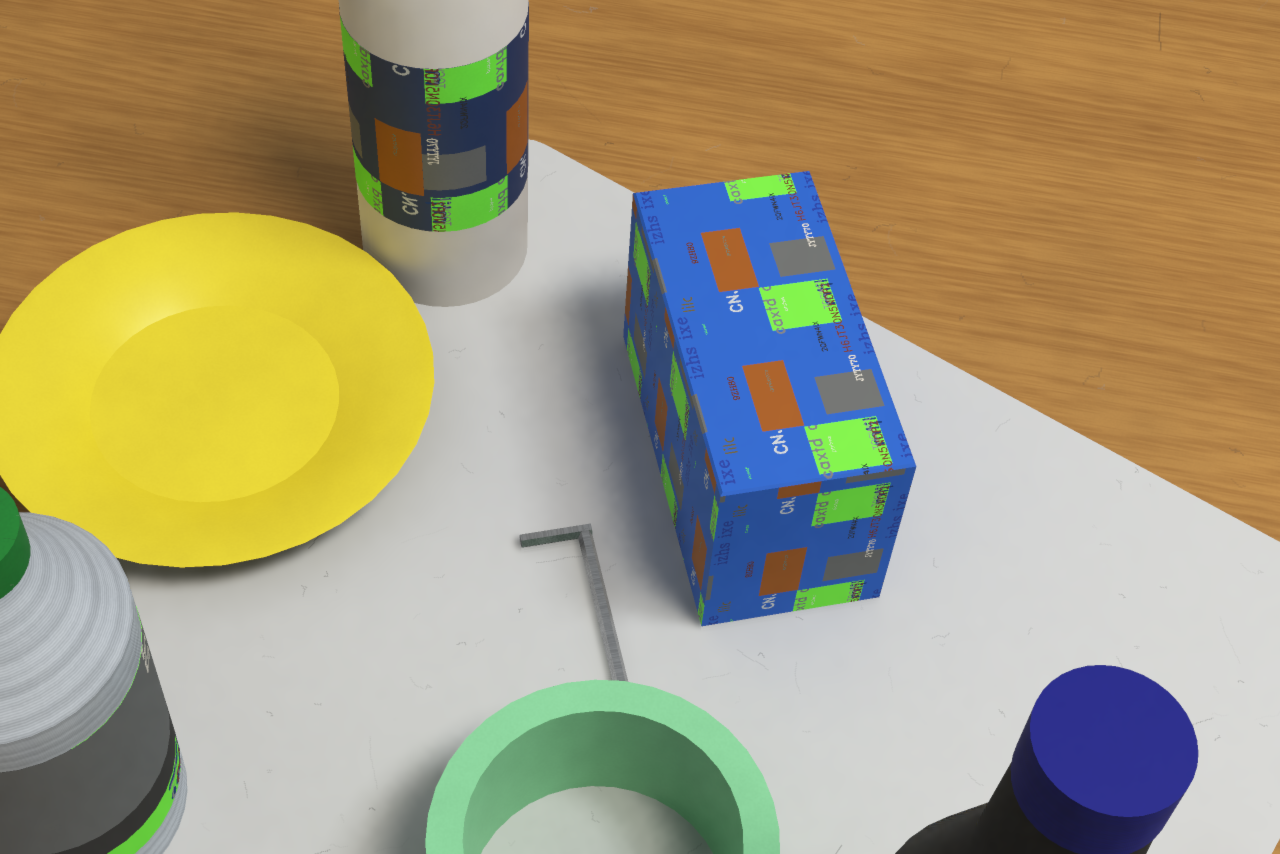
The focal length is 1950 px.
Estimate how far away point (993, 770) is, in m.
0.599
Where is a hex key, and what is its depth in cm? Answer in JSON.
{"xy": [594, 584], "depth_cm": 62.6}
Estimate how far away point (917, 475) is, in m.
0.663
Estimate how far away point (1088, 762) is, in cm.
34.4
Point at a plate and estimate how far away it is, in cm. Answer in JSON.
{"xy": [211, 388], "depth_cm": 66.5}
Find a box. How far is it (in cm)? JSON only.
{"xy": [762, 398], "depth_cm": 58.4}
